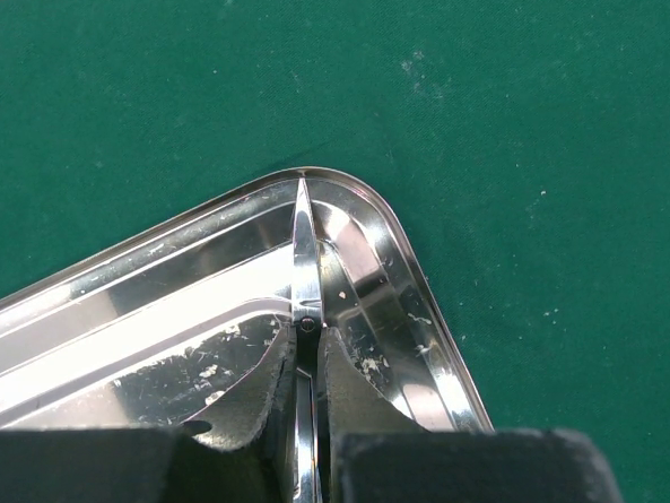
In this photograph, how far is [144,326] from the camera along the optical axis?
0.150 meters

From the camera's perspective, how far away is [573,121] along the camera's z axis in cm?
14.5

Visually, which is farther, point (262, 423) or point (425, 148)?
point (425, 148)

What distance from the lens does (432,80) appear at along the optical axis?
146 millimetres

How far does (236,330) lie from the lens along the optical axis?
149 mm

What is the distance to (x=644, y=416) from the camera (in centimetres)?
14.6

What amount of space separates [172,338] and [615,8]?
0.183 meters

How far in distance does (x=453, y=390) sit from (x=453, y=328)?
2.0 centimetres

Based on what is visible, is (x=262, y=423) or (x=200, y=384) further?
(x=200, y=384)

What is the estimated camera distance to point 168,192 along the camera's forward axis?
0.151 m

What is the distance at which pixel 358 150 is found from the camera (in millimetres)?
148

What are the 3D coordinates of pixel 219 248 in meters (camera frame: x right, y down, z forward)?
(-0.039, -0.001, 0.148)

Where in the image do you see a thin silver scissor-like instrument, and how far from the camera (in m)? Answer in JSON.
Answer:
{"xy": [305, 257], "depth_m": 0.140}

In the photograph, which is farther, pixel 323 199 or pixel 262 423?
pixel 323 199

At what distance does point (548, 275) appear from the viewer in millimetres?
146

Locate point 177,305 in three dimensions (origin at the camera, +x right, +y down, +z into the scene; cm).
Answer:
(-5.3, 1.8, 14.9)

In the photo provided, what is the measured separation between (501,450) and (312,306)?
106 millimetres
